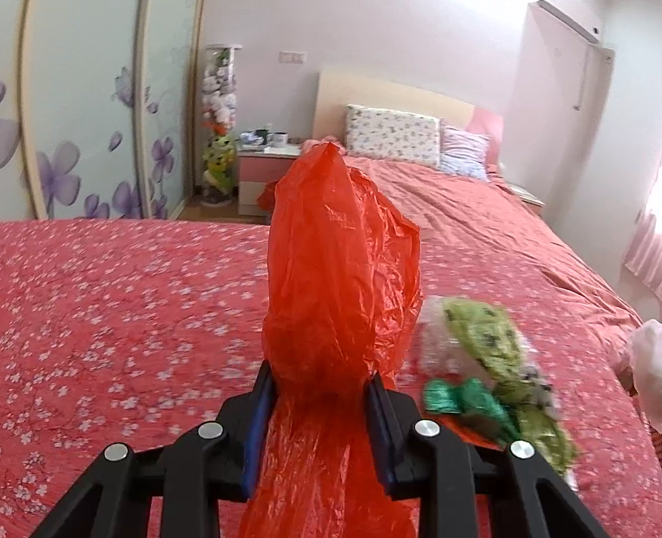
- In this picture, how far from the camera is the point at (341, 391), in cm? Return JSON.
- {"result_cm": 10.4}
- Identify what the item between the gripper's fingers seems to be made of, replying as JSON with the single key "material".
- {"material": "thin plastic"}
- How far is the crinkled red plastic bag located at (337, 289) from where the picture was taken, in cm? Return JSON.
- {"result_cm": 10.3}
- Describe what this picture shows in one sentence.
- A black two-fingered gripper holds a crinkled red plastic bag above a red floral cloth, with more bags beside it and a bedroom with a bed and flower-decorated wardrobe behind.
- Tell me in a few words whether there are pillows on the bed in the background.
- Yes, there are pillows.
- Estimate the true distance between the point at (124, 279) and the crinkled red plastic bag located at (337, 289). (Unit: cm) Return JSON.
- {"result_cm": 32.8}
